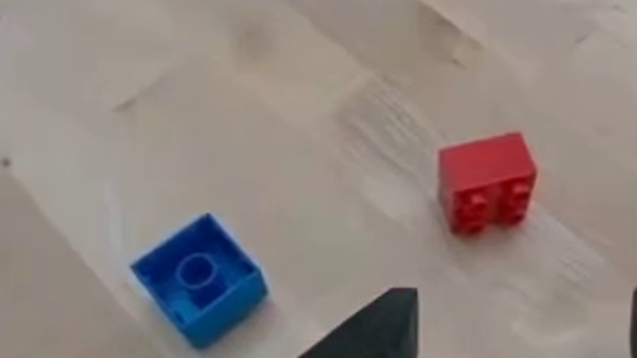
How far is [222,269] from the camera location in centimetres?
25.8

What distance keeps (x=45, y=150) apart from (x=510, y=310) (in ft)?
0.655

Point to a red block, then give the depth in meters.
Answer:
(486, 183), 0.248 meters

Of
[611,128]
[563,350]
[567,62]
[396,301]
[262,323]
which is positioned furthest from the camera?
[567,62]

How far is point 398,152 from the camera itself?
297 millimetres

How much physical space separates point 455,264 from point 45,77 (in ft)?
0.655

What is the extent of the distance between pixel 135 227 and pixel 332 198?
0.076 metres

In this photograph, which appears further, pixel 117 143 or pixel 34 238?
pixel 117 143

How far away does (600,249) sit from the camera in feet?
0.859

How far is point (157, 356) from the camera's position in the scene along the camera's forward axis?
26.1 centimetres

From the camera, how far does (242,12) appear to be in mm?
351

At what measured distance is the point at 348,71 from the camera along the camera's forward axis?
0.324 meters

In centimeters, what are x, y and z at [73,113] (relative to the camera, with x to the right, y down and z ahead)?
(-10.1, -2.8, 32.7)

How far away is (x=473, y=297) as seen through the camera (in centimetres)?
25.8

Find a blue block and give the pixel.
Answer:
[200, 275]

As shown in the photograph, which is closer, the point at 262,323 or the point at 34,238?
the point at 262,323

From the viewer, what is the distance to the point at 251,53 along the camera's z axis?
0.336m

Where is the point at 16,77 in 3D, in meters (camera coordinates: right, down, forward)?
(-0.128, -0.044, 0.341)

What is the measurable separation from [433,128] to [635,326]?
0.695 ft
